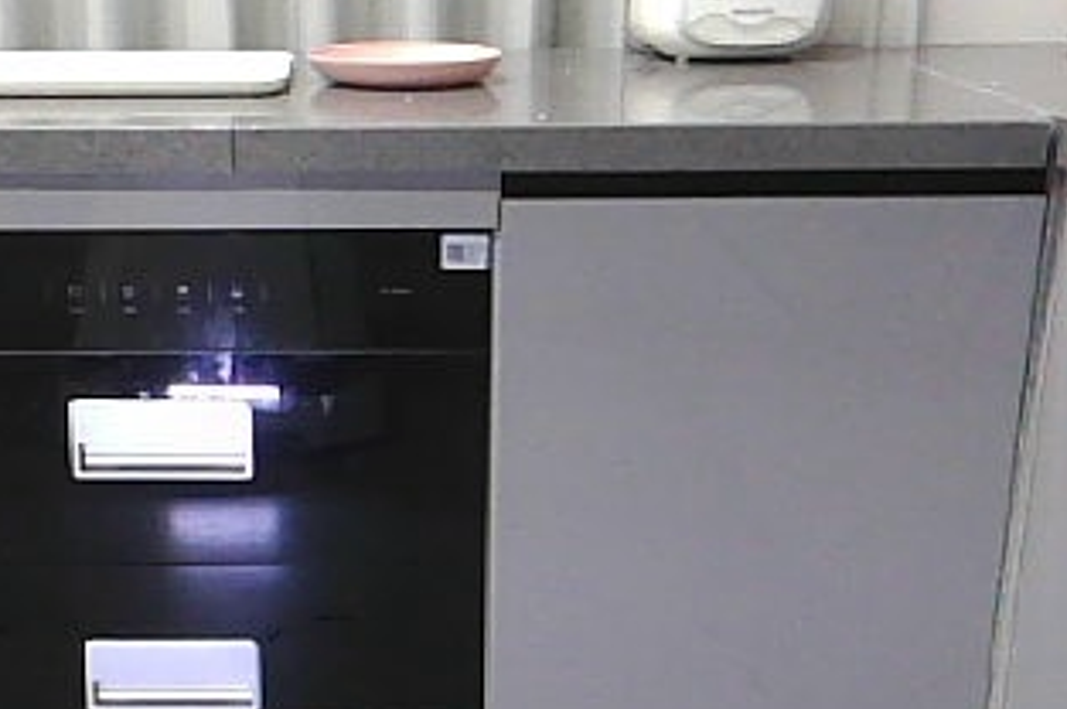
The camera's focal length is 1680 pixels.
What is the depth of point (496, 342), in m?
1.471
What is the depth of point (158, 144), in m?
1.414
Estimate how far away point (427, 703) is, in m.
1.594
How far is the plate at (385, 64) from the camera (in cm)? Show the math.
Physical size ~ 18.0 cm
Edge pixels: (311, 64), (496, 64)
Size in the image = 496 - 311 = 185 px
Depth = focal length * physical size / size in the image = 1680 * 18.0 / 185 = 163.5 cm
